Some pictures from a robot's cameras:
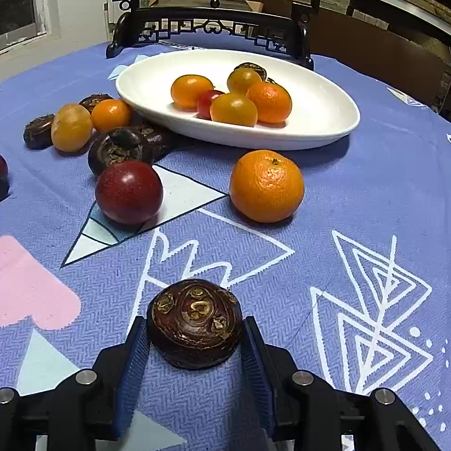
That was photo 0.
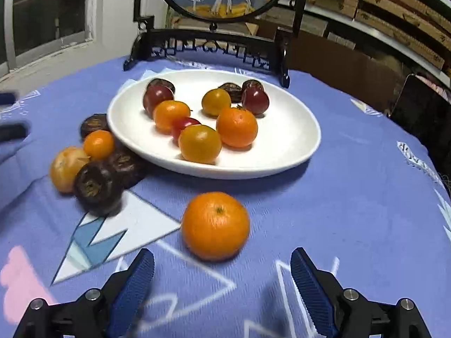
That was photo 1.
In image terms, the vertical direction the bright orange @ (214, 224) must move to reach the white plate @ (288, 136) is up.
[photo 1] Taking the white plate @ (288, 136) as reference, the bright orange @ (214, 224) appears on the left side in the photo.
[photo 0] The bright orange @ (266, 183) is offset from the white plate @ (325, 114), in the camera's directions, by 0.102 m to the left, 0.112 m down and 0.110 m back.
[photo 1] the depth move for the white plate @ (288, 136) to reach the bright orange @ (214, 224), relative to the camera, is closer
